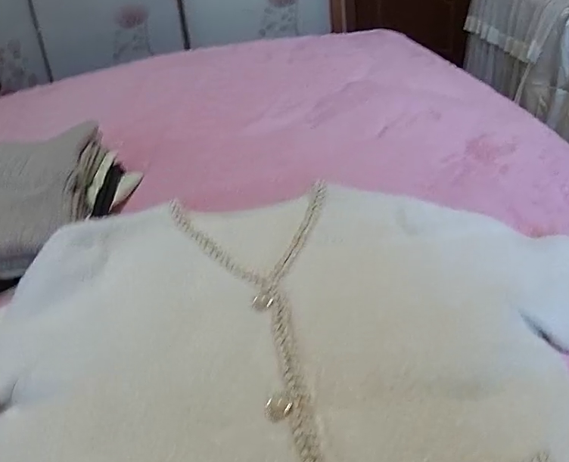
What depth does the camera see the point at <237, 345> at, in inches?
approx. 15.8 in
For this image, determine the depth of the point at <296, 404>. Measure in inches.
approx. 13.5 in
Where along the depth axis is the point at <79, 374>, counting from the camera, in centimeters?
approx. 37.6 cm
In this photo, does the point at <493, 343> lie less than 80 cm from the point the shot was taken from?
yes
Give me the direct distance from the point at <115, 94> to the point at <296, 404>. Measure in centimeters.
approx. 108.8 cm
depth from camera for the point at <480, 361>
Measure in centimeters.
approx. 37.2 cm
